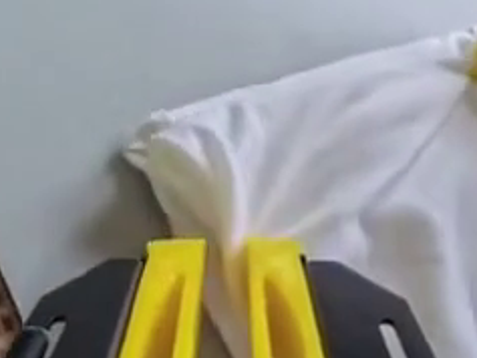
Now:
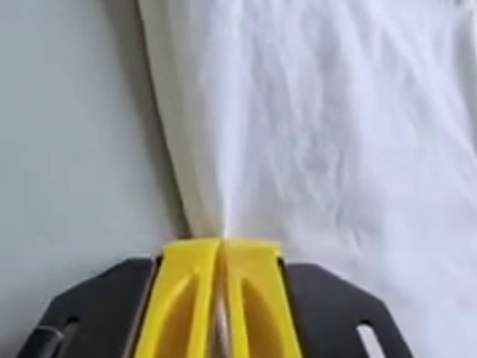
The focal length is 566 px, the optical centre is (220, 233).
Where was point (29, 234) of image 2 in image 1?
out of view
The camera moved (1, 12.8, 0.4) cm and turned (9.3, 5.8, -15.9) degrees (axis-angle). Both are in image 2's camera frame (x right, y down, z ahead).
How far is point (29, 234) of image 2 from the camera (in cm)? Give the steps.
Same point in image 1: out of view, so can't triangulate
Depth ≈ 18.6 cm
